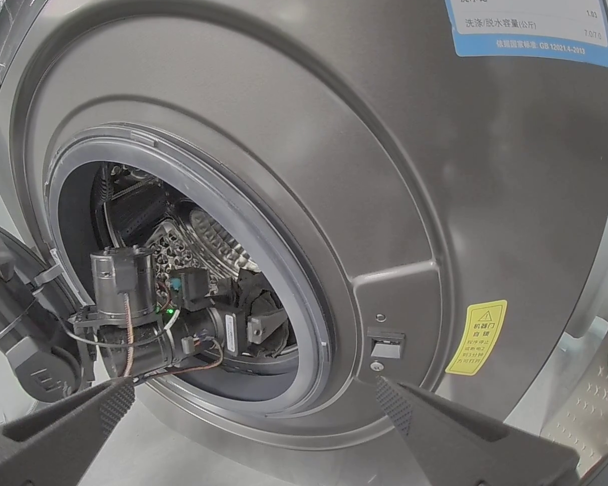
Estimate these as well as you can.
The actual distance between the surface at (376, 270) and the surface at (362, 65) is close to 8.8cm.
The straight-line distance between the surface at (380, 179) and the surface at (116, 26) is 14.8cm.
For the surface at (472, 294) versus the surface at (177, 220), closer to the camera is the surface at (472, 294).
